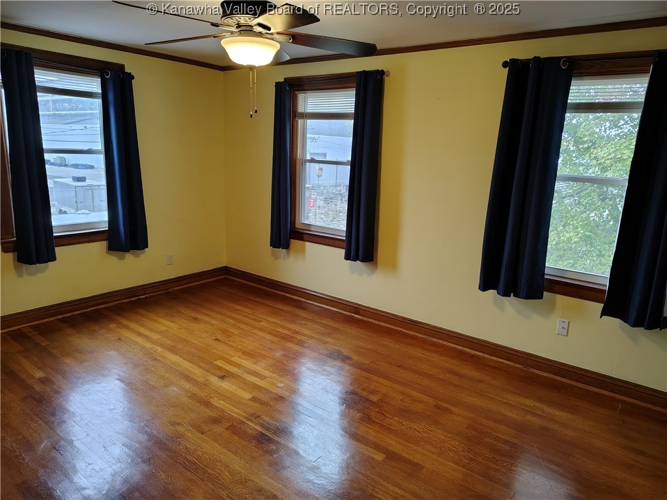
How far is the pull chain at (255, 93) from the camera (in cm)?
233.2
